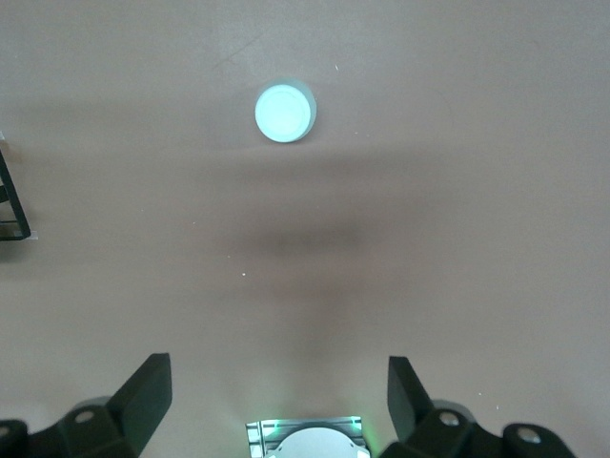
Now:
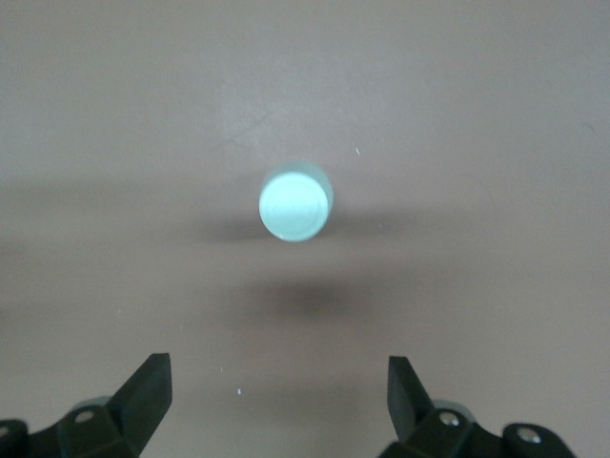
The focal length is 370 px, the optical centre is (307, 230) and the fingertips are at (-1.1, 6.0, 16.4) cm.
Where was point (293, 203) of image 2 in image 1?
[282, 110]
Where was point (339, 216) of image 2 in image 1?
[322, 124]
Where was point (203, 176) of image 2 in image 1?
[205, 93]
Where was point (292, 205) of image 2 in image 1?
[281, 112]
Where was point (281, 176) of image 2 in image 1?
[272, 89]
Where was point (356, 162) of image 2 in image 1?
[336, 77]
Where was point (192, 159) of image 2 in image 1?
[194, 77]
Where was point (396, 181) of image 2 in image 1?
[369, 93]
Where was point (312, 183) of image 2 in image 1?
[298, 94]
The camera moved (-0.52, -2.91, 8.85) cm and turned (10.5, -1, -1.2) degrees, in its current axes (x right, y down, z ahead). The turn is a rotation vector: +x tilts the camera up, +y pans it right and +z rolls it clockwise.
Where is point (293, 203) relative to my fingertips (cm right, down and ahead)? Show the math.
In image 1: (282, 110)
Lens distortion: small
Corrected for the turn = (282, 110) rotated by (-10.5, 1, 1.2) degrees = (291, 181)
Shift in y = 181 - 203 = -22 px
Pixels from centre = 181 - 230 = -49 px
Depth = (focal length × move down - pixels from centre × move ahead) / shift = (370 × (-2.91) - (-49) × 8.85) / (-22) = (-1076.7 - (-433.65)) / (-22) = -643.05 / (-22) = 29.2 cm
Right of the camera = (x - centre x) × depth / focal length = (293 - 307) × 29.2 / 370 = -1.1 cm
Down from the camera = (y - centre y) × depth / focal length = (203 - 230) × 29.2 / 370 = -2.1 cm
Offset = (right, down, depth) - fingertips = (-1.1, -2.1, 29.2) - (-1.1, 6.0, 16.4) = (0.0, -8.1, 12.8) cm
Is that point where the fingertips would close? no
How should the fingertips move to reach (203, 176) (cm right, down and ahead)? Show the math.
In image 1: (205, 93)
Lens distortion: small
Corrected for the turn = (205, 93) rotated by (-10.5, 1, 1.2) degrees = (219, 165)
Shift in x = 219 - 203 = 16 px
Pixels from centre = 219 - 307 = -88 px
Depth = (focal length × move right - pixels from centre × move ahead) / shift = (370 × (-0.52) - (-88) × 8.85) / 16 = (-192.4 - (-778.8)) / 16 = 586.4 / 16 = 36.6 cm
Right of the camera = (x - centre x) × depth / focal length = (203 - 307) × 36.6 / 370 = -10.3 cm
Down from the camera = (y - centre y) × depth / focal length = (176 - 230) × 36.6 / 370 = -5.3 cm
Offset = (right, down, depth) - fingertips = (-10.3, -5.3, 36.6) - (-1.1, 6.0, 16.4) = (-9.2, -11.3, 20.2) cm
Is that point where the fingertips would close? no
